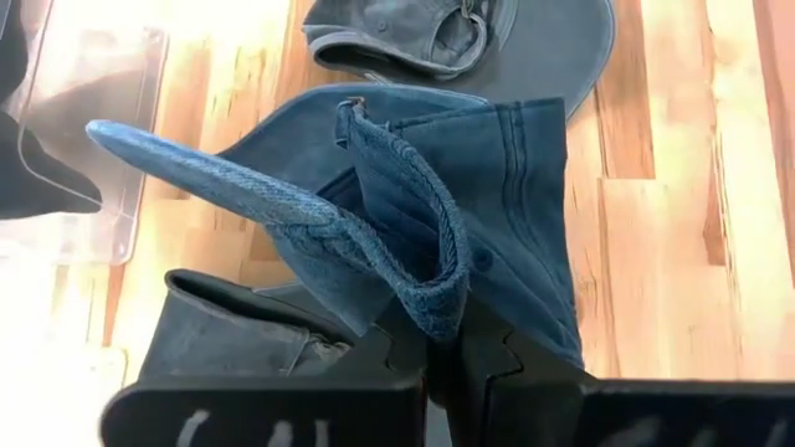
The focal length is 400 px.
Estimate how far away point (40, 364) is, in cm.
29.1
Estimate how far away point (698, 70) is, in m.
0.315
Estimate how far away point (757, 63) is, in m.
0.314
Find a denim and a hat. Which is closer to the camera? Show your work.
Denim: at (221, 335), depth ≈ 27.9 cm
Hat: at (503, 50), depth ≈ 30.7 cm
Depths: 27.9 < 30.7
Closer: denim
